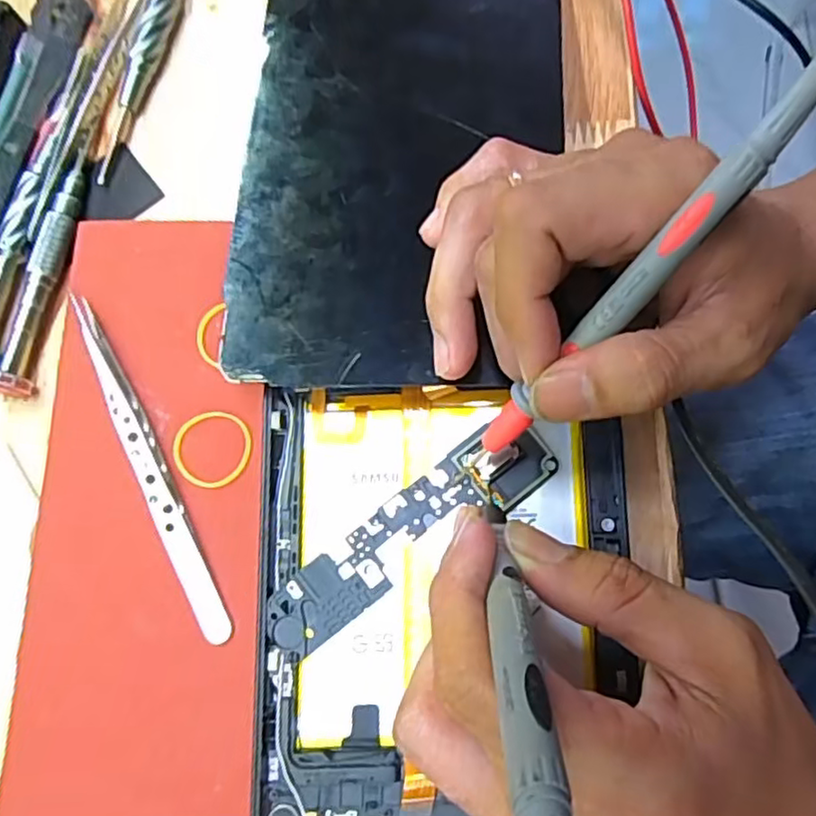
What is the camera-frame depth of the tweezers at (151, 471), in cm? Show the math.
Edge pixels: (78, 295), (223, 646)
Physical span across the line of sight ≈ 13.2 cm
Apparent span = √((223 − 78)² + (646 − 295)²) = 380 px
Focal length ≈ 660 px
Depth = focal length × physical span / apparent span = 660 × 13.2 / 380 = 22.9 cm
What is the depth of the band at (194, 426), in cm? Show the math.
Edge pixels: (171, 450), (252, 450)
Physical span across the line of sight ≈ 2.9 cm
Apparent span = 252 − 171 = 81 px
Depth = focal length × physical span / apparent span = 660 × 2.9 / 81 = 23.6 cm
